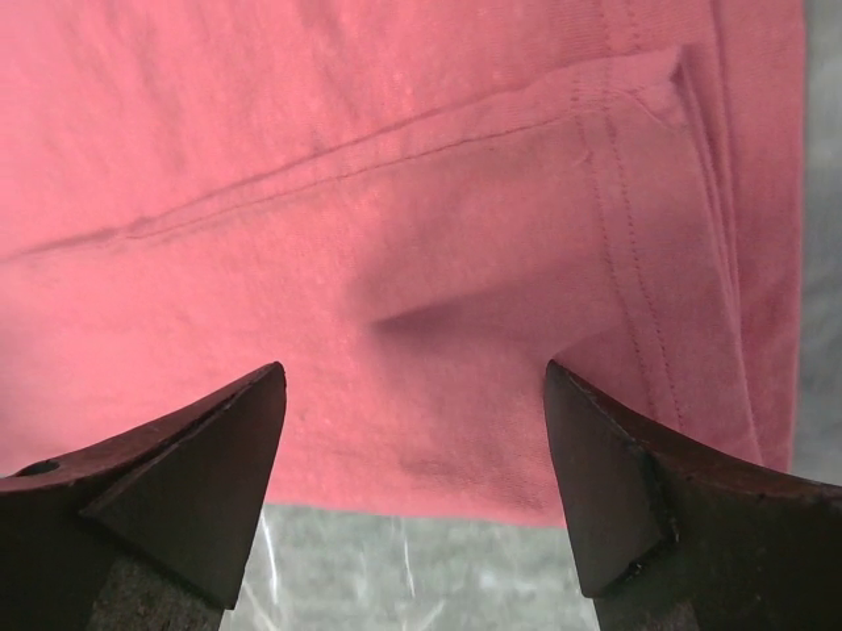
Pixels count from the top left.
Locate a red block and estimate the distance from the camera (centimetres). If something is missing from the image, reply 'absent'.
absent
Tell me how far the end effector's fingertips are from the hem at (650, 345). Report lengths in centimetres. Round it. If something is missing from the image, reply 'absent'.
6 centimeters
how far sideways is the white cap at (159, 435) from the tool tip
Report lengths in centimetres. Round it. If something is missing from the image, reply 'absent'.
absent
